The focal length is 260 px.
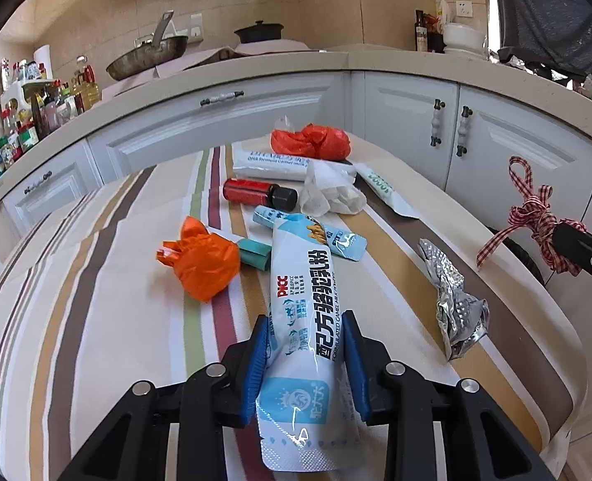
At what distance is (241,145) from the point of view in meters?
0.412

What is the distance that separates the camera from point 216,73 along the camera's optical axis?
52.8cm

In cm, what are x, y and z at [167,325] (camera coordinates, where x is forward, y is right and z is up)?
(13.6, -7.9, -5.1)

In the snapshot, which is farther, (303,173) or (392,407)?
(303,173)

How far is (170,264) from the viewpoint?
14.8 centimetres

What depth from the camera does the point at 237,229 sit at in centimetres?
20.6

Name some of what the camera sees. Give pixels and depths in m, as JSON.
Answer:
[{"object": "orange plastic bag", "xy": [206, 266], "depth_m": 0.135}, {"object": "striped desk", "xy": [94, 312], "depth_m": 0.147}, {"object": "long white-and-blue powder sachet", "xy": [305, 308], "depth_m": 0.107}, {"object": "crumpled foil wrapper", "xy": [454, 299], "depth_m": 0.110}]

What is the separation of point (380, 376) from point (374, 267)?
0.311 ft

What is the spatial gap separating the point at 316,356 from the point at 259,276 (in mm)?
80

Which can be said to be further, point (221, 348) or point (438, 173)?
point (438, 173)

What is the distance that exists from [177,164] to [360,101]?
1.973 feet

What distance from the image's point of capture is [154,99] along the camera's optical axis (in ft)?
1.629

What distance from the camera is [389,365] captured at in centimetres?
7.2

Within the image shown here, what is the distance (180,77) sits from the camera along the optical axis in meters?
0.494

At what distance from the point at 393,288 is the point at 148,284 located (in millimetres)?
171

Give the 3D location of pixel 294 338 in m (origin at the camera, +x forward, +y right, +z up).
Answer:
(0.098, -0.001, -0.040)

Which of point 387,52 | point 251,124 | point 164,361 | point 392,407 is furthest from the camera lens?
point 251,124

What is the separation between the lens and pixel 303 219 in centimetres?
15.3
